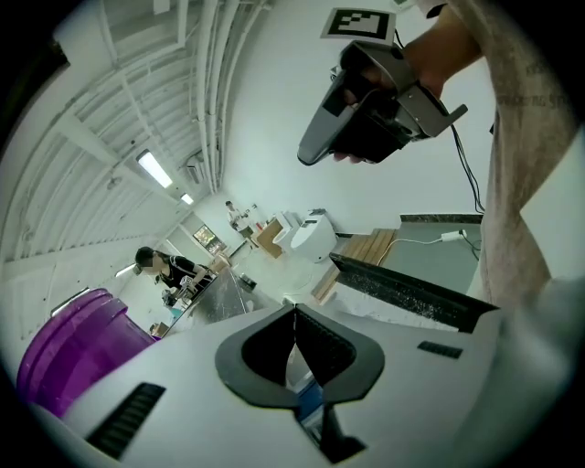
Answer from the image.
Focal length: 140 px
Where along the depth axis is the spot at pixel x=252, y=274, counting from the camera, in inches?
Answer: approx. 121.9 inches
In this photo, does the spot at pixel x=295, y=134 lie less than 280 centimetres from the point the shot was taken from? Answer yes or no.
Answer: yes
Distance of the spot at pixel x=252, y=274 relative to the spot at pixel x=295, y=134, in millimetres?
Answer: approx. 2851 millimetres
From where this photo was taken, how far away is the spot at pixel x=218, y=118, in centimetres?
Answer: approx. 162.4 centimetres
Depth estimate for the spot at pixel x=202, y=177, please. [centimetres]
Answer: approx. 321.6 centimetres
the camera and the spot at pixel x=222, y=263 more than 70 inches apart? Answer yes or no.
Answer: yes
